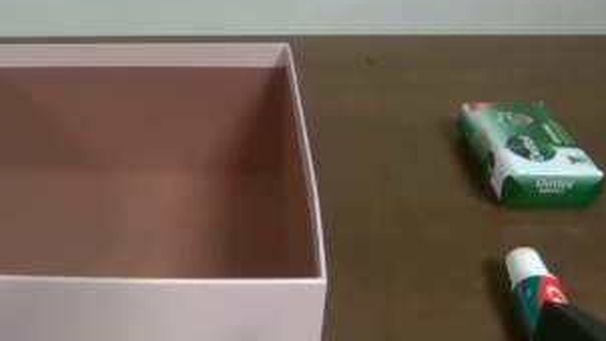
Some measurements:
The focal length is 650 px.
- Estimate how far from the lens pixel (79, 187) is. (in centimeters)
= 40.5
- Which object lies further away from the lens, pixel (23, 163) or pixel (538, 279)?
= pixel (23, 163)
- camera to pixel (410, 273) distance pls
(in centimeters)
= 36.5
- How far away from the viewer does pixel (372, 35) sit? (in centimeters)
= 63.8
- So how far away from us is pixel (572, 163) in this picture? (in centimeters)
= 41.5
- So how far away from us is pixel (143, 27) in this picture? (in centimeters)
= 61.3
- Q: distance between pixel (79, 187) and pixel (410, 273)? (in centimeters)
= 20.6
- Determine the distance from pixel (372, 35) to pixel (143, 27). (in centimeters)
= 22.1
